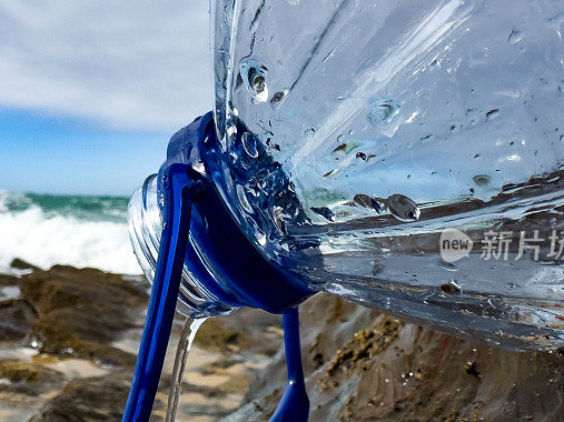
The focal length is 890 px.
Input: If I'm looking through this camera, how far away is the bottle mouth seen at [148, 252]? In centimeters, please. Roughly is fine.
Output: The camera is separated from the bottle mouth seen at [148, 252] by 27 cm.
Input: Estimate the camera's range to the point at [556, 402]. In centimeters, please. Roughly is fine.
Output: The point at [556, 402] has a depth from the camera of 28 cm.
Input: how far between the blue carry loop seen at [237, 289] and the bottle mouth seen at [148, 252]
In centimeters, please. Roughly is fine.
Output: In the real scene, the blue carry loop seen at [237, 289] and the bottle mouth seen at [148, 252] are separated by 3 cm, point to point.
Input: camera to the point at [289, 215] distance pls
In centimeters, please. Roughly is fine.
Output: Seen from the camera, the point at [289, 215] lies at a depth of 26 cm.
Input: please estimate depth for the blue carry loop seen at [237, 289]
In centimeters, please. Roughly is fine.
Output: The depth of the blue carry loop seen at [237, 289] is 25 cm.
